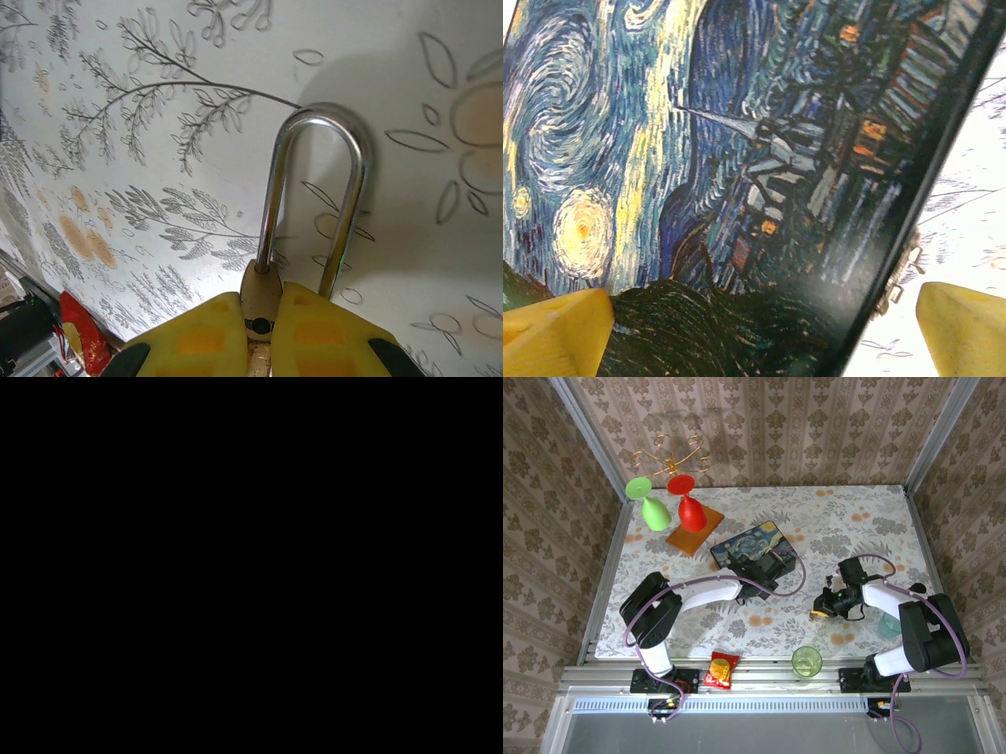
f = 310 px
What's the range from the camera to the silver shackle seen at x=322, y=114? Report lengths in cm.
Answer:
6.6 centimetres
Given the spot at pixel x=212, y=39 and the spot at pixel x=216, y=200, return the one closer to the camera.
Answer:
The spot at pixel x=212, y=39
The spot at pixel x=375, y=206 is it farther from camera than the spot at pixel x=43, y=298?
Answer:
No
